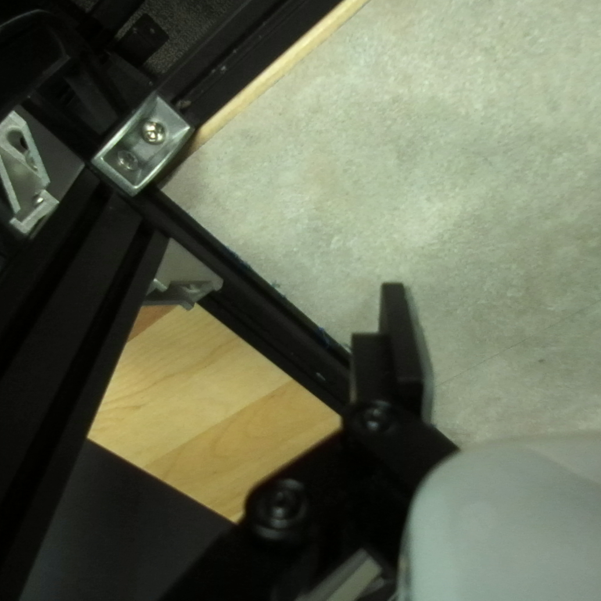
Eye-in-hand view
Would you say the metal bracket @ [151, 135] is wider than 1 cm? yep
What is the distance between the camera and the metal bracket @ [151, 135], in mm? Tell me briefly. The metal bracket @ [151, 135] appears at a camera distance of 230 mm.
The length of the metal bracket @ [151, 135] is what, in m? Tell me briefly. The actual length of the metal bracket @ [151, 135] is close to 0.034 m.
